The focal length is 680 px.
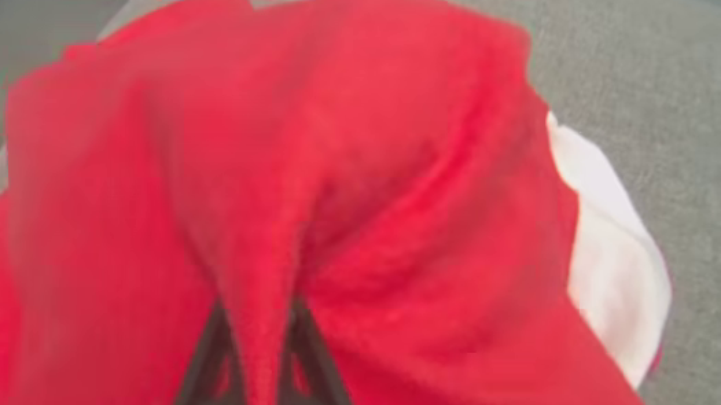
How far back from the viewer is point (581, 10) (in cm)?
33.1

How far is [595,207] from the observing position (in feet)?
0.701

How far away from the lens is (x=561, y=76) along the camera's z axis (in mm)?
294

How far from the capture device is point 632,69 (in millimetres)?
303

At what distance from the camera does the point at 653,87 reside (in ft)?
0.974

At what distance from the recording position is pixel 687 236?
24.6 cm
